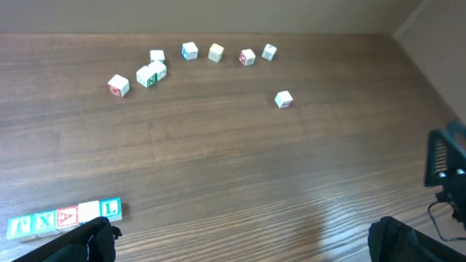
If the blue-lettered cube at pixel (20,224) is going to bump into the green-faced cube at pixel (110,204) by moving sideways, it has to move which way in the picture, left or right? right
If this shot were displayed unmirrored, unlike a selfie preview, is the green-faced cube at pixel (110,204) on the left or right of the blue-lettered cube at pixel (20,224)? right
